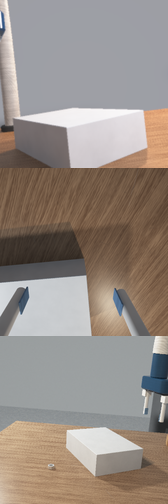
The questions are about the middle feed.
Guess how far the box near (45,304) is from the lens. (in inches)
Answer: 10.7 inches.
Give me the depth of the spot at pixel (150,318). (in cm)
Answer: 39.6 centimeters.
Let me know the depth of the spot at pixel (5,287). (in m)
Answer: 0.253 meters.
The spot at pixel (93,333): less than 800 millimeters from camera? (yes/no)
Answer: Yes.
